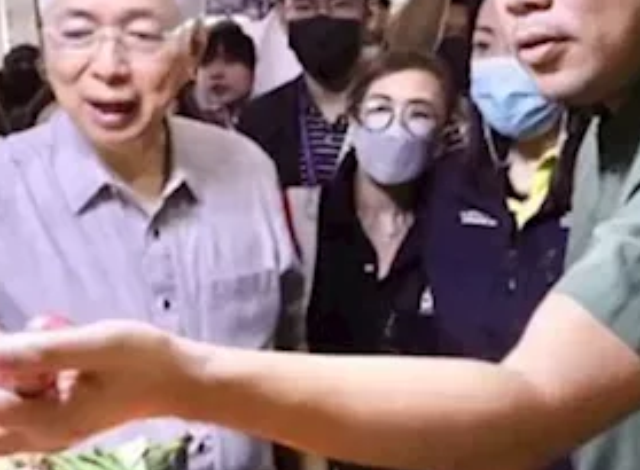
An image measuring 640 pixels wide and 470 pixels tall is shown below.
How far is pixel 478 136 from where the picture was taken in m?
3.06

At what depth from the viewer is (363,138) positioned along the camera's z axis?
3182mm

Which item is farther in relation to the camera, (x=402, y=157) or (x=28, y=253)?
(x=402, y=157)

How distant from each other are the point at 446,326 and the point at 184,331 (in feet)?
2.31

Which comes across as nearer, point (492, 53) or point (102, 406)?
point (102, 406)

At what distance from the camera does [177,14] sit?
2.25 m

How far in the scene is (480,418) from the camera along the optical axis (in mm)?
1246

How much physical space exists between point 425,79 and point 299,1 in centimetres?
78

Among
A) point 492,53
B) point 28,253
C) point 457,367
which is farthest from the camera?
point 492,53

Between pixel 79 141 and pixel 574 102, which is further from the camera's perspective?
pixel 79 141

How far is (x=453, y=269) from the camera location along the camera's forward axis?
9.39 feet

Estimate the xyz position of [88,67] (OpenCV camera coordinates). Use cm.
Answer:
(-33, -24, 223)

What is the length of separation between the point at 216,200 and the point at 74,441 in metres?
1.09

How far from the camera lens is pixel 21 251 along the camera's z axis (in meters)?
2.26

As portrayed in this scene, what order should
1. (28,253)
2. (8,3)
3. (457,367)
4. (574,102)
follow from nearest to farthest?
(457,367), (574,102), (28,253), (8,3)

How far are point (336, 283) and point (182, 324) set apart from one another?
94 cm

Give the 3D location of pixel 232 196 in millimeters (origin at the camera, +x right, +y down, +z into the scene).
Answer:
(-133, -59, 2395)

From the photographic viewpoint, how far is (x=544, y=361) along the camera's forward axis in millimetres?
1287

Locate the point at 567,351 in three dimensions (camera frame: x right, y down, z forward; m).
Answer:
(0.20, 0.10, 1.29)

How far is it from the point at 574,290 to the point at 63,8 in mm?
1146

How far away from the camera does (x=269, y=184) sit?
2.47m

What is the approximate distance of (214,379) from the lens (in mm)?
1251

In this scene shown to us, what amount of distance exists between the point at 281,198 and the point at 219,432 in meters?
0.43
